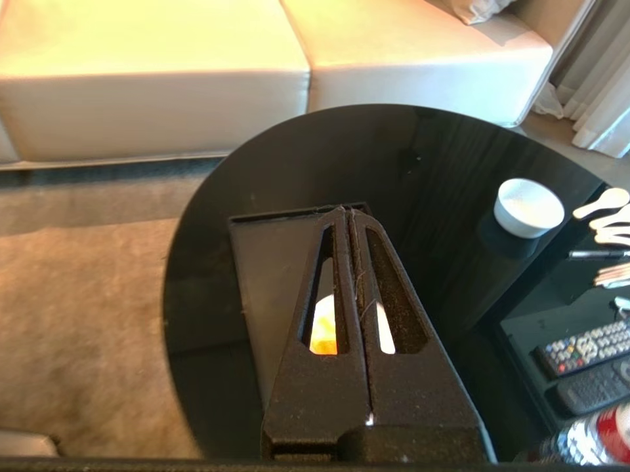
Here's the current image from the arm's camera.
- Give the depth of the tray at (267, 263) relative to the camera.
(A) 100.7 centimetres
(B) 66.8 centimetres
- (B) 66.8 centimetres
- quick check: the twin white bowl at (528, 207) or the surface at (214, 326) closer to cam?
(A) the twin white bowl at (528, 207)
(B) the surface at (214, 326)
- (B) the surface at (214, 326)
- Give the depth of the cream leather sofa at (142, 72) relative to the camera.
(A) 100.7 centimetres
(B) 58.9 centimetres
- (A) 100.7 centimetres
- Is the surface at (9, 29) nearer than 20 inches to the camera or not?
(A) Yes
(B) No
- (B) No
